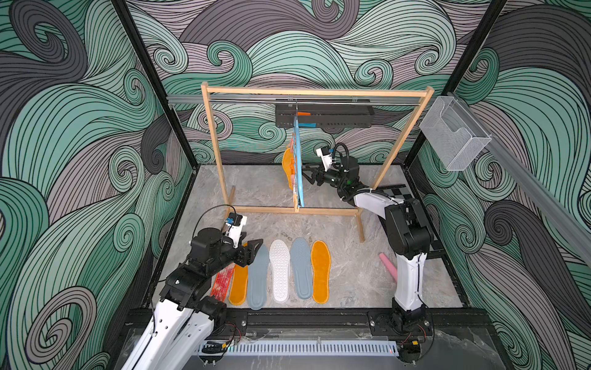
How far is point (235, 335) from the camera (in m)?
0.719
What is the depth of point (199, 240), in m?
0.516
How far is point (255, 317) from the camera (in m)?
0.780
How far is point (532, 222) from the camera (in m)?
0.636
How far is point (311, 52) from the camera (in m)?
0.839
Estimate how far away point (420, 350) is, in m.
0.708
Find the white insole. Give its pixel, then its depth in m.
(279, 256), 0.897 m
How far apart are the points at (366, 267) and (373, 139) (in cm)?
63.9
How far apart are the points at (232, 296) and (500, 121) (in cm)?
108.1
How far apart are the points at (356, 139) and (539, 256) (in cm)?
77.6
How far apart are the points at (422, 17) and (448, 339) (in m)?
1.058
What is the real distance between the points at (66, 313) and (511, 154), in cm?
129.7
